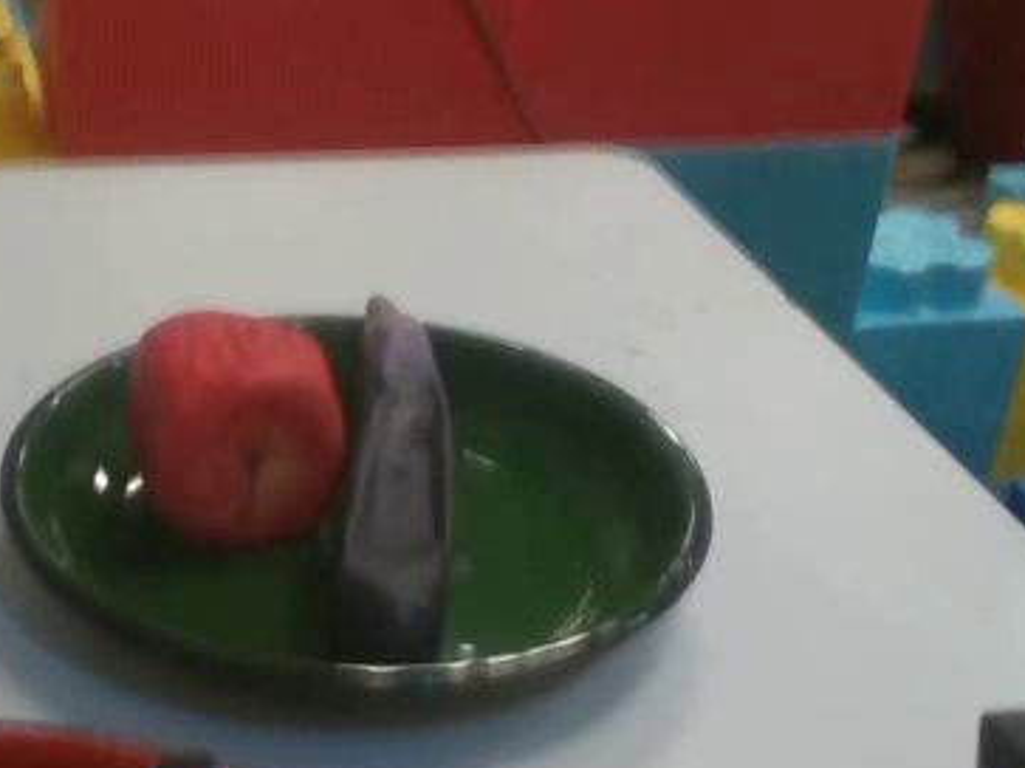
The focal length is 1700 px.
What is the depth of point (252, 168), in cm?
85.9
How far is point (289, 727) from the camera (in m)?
0.481
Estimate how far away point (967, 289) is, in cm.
133.8
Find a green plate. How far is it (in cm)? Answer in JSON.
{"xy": [585, 509], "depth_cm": 56.8}
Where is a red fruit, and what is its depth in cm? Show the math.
Pixel: (238, 436)
Edge pixels: (237, 314), (237, 543)
Apparent span = 543 - 314 = 229 px
Real span ≈ 7.4 cm
Distance = focal length · real span / apparent span = 1700 · 7.4 / 229 = 54.9 cm
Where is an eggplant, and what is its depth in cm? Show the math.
Pixel: (391, 549)
Edge pixels: (347, 478), (452, 484)
Apparent span = √((452 - 347)² + (484 - 478)²) = 105 px
Real span ≈ 3.2 cm
Distance = focal length · real span / apparent span = 1700 · 3.2 / 105 = 51.8 cm
